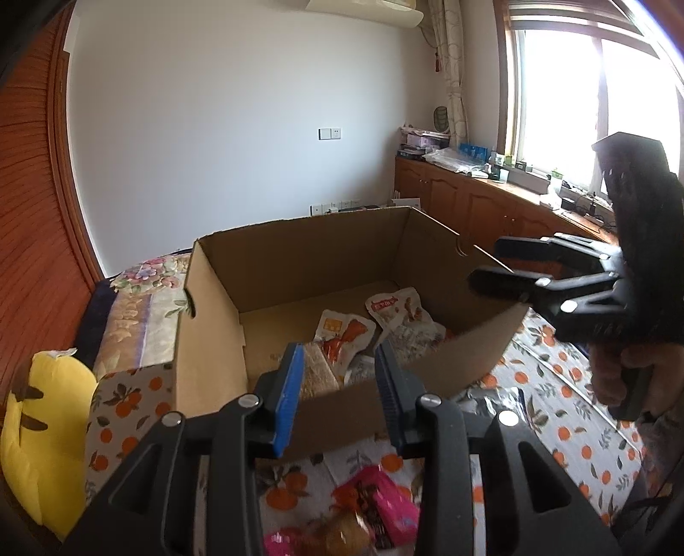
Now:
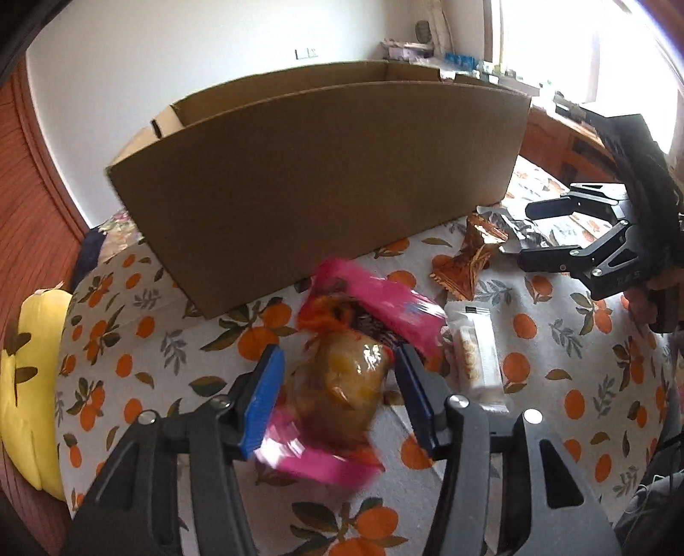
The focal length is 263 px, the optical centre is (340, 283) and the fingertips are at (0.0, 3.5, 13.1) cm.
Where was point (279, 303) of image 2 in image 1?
[298, 471]
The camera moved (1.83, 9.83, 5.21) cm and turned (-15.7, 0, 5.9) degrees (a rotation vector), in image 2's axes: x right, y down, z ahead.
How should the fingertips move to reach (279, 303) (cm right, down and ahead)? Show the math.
Match in image 1: (298, 471)
Lens distortion: too large to triangulate
Depth by eye ≈ 17.2 cm
Right of the camera = (x - centre x) · depth / focal length = (279 - 340) · 17.2 / 263 = -4.0 cm
Down from the camera = (y - centre y) · depth / focal length = (303 - 283) · 17.2 / 263 = 1.3 cm
From the fingertips = (right, down, depth) - fingertips = (-4.0, 1.3, 17.2) - (0.0, 3.5, 13.1) = (-4.0, -2.2, 4.1) cm
Between the fingers? no
